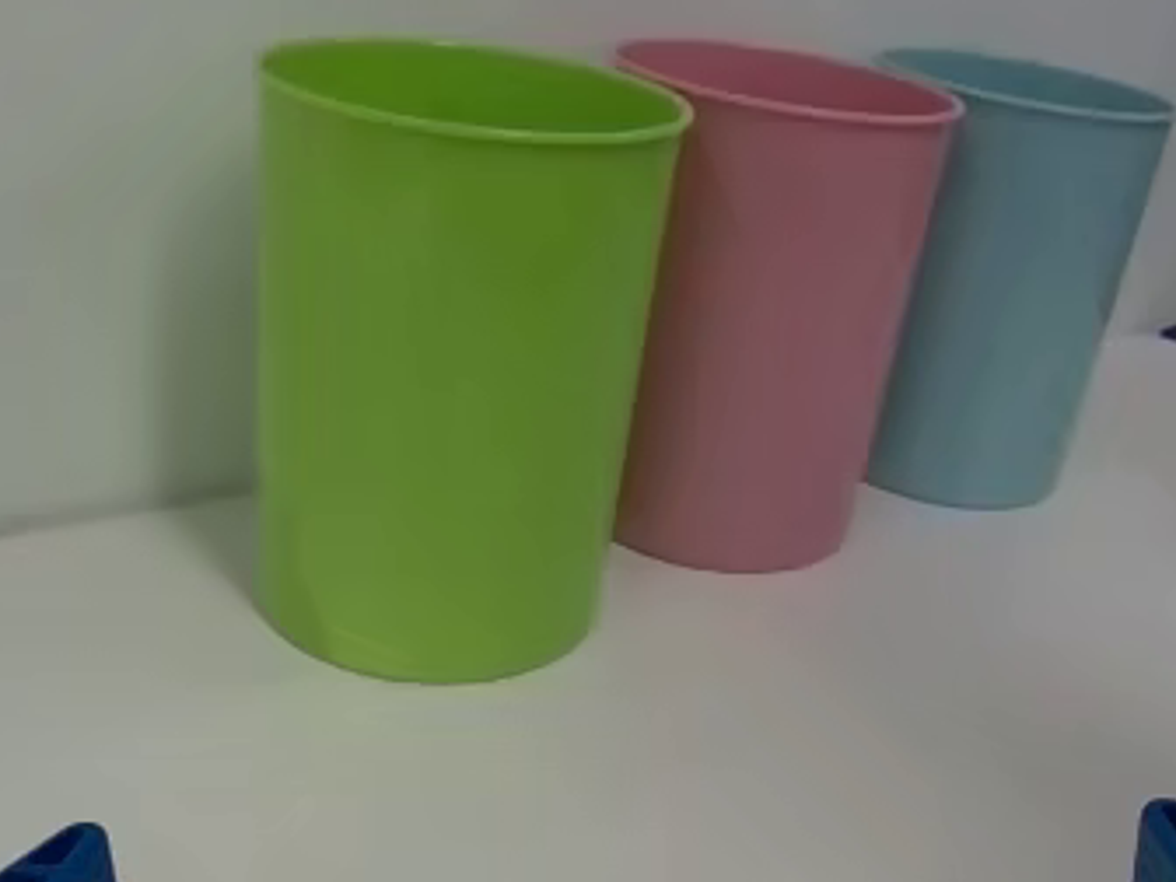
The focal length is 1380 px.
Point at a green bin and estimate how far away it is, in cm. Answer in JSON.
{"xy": [453, 306], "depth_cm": 45.3}
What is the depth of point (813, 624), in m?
0.606
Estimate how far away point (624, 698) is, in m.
0.535
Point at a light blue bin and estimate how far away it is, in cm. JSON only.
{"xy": [1037, 215], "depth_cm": 66.5}
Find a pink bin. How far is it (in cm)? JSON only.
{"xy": [799, 222], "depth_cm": 55.9}
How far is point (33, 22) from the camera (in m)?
0.501
